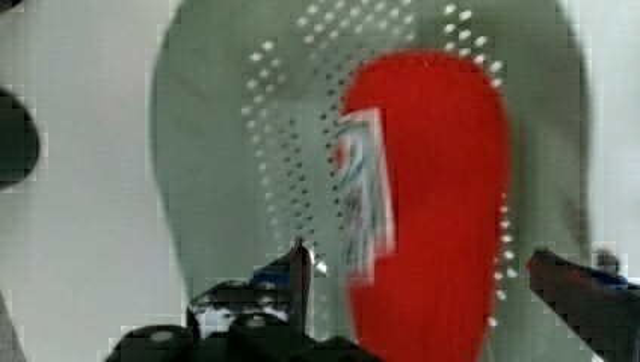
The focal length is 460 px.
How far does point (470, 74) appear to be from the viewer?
234 mm

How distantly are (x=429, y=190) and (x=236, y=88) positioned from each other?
0.381ft

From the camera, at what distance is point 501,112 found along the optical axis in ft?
0.766

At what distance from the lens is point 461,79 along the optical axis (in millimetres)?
234

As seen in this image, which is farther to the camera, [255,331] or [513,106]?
[513,106]

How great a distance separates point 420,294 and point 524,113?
0.341 ft

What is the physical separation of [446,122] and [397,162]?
0.101ft

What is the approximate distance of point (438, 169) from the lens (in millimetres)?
235

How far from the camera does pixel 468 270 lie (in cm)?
23.4

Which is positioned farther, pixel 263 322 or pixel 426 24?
pixel 426 24

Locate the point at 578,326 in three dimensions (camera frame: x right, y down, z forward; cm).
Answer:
(7.7, 4.6, 14.2)

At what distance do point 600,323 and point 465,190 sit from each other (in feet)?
0.349

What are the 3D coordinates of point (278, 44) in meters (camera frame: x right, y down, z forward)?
(-0.026, -0.070, 0.246)

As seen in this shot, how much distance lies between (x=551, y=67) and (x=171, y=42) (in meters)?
0.192

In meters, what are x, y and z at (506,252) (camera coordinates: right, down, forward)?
(0.093, 0.040, 0.241)

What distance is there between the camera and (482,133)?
23.2 centimetres

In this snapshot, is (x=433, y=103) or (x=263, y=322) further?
(x=433, y=103)

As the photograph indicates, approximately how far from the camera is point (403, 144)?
0.774ft

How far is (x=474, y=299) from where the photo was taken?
235mm

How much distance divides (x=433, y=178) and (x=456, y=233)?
0.029 meters

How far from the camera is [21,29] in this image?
22.9 cm
